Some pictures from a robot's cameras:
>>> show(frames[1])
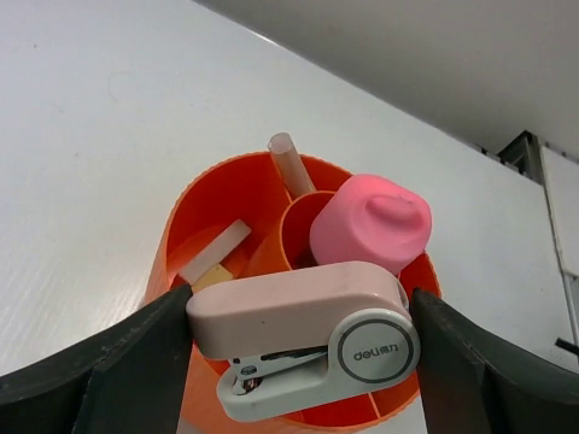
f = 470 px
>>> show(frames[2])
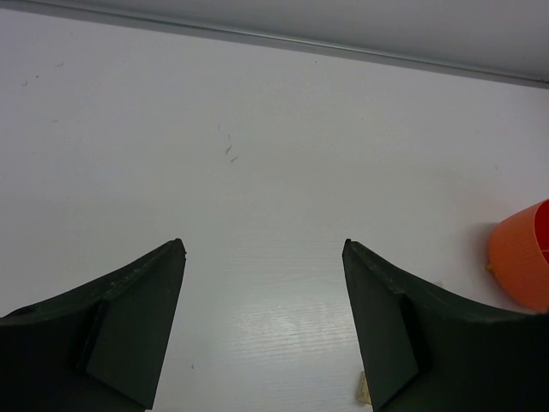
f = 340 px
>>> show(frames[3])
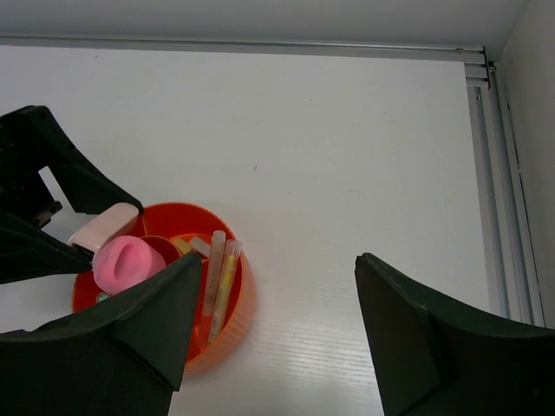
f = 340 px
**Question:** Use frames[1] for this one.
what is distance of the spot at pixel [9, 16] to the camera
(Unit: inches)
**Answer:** It's about 14.3 in away.

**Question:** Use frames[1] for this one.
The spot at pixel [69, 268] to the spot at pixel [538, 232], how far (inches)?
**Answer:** 17.6 in or so.

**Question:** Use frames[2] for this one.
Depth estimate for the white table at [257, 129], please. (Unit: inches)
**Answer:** Approximately 19.5 in.

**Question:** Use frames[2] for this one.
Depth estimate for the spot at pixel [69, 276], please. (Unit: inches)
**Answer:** Estimated at 13.9 in.

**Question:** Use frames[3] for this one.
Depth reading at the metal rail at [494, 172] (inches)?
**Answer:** Roughly 16.7 in from the viewpoint.

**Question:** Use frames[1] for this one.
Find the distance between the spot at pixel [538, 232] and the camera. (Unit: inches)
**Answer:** Its depth is about 19.3 in.

